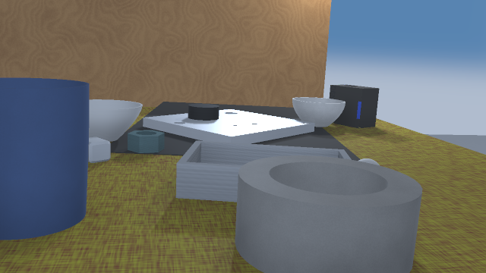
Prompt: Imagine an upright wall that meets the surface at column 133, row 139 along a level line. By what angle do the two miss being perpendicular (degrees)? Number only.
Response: 89

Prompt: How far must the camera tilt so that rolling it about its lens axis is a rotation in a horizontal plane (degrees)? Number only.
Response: 79

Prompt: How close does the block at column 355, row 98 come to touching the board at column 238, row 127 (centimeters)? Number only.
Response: 10.8

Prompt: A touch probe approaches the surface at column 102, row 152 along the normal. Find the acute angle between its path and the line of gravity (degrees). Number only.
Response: 90

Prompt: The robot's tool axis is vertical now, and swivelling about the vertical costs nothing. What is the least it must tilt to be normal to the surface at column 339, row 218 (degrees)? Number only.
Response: 90

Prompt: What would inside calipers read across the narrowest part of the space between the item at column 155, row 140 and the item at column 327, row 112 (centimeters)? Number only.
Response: 29.3

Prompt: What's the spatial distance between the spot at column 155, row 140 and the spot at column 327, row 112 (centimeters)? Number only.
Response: 33.7

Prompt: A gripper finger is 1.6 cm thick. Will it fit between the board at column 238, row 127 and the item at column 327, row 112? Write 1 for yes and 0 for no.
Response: 1

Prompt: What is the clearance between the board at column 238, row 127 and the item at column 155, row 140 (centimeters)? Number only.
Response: 7.3

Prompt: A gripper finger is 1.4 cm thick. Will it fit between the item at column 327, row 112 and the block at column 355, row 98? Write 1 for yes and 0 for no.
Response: 0

